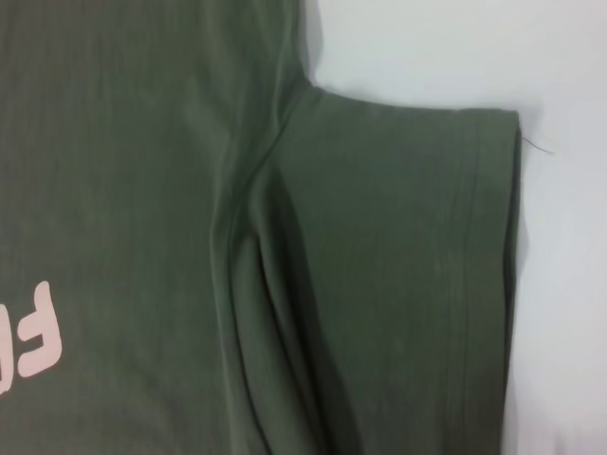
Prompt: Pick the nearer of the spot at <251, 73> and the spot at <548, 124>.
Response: spot at <548, 124>

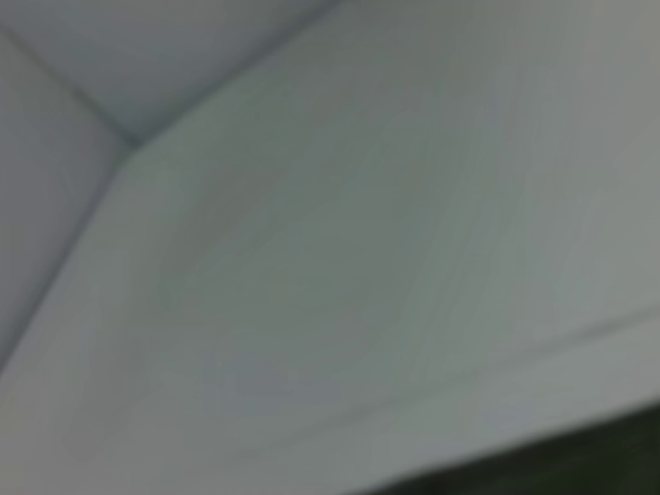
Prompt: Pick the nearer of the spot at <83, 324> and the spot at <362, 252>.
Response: spot at <362, 252>

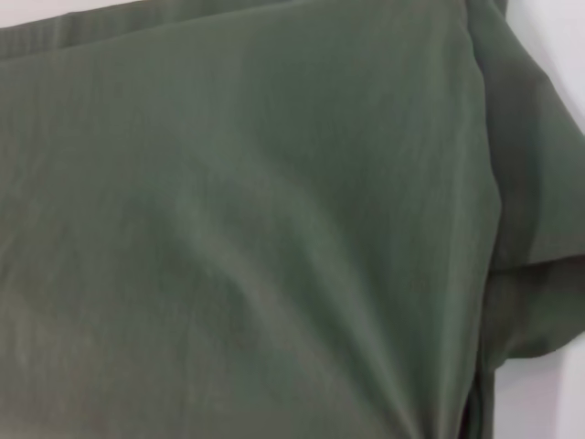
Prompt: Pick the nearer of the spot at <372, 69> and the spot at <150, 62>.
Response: spot at <372, 69>

